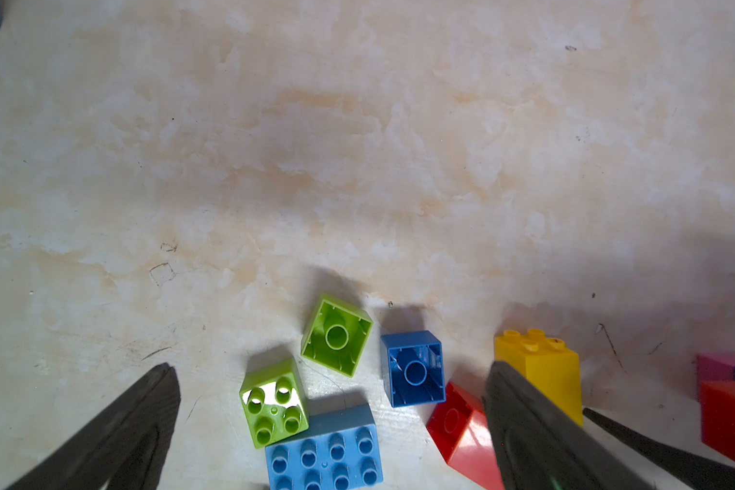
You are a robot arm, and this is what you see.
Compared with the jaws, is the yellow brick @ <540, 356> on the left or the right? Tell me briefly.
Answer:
To bring the tool in line with the yellow brick @ <540, 356>, nudge it right.
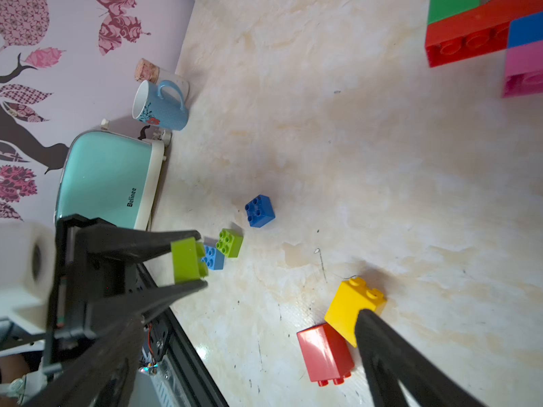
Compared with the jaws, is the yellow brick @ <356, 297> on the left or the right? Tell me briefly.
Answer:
To bring the tool in line with the yellow brick @ <356, 297>, nudge it right.
